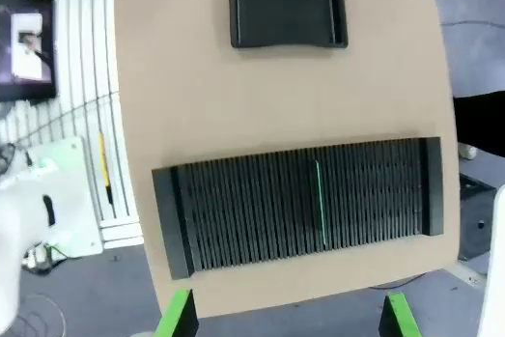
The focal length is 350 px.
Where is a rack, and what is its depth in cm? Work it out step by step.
Location: (297, 208)
Opposite edges: (294, 149), (312, 253)
Apparent span = sqrt((312 - 294)**2 + (253 - 149)**2) = 106 px
Physical span ~ 17.6 cm
Distance from the camera = focal length * physical span / apparent span = 350 * 17.6 / 106 = 58.1 cm
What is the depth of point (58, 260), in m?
0.623
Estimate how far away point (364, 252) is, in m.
0.619
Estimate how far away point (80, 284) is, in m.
1.410
